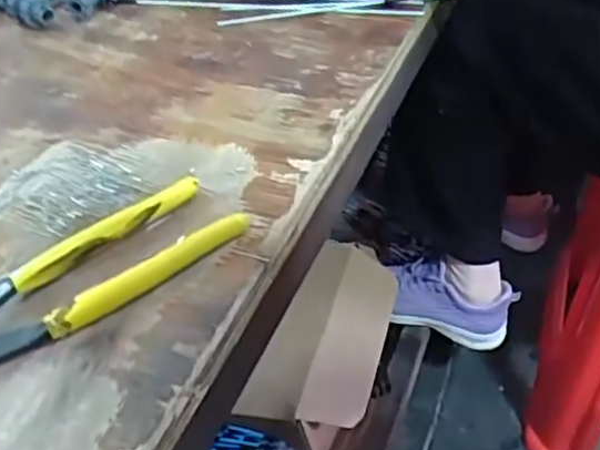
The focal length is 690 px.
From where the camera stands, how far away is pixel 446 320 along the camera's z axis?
1069 mm

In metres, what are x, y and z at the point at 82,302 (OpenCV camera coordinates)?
(-0.099, 0.035, 0.335)

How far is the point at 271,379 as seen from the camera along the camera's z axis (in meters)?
0.878

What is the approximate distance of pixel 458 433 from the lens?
46.33 inches

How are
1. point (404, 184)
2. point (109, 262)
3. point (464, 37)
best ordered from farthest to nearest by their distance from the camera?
point (404, 184) > point (464, 37) > point (109, 262)

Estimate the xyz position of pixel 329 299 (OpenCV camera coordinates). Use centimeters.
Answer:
(4.2, 10.0, 94.3)

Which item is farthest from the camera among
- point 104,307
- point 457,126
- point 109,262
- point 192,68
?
point 457,126

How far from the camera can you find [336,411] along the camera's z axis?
0.831m

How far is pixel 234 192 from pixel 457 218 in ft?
2.737

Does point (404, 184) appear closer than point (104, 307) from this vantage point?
No

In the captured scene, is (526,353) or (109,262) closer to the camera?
(109,262)

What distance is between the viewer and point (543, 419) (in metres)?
1.188

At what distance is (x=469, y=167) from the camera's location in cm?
108.1

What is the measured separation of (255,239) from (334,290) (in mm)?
589

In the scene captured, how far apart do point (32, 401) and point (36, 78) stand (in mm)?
298

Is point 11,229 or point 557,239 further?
point 557,239

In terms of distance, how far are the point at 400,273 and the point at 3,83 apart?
2.436ft

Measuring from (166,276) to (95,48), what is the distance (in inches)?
11.12

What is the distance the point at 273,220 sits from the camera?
38.5cm

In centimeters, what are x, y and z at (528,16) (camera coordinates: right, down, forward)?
(29.4, -26.9, 84.9)

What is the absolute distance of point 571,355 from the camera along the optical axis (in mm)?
1042

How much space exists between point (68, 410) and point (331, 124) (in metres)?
0.232

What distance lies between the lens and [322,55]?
1.707 ft
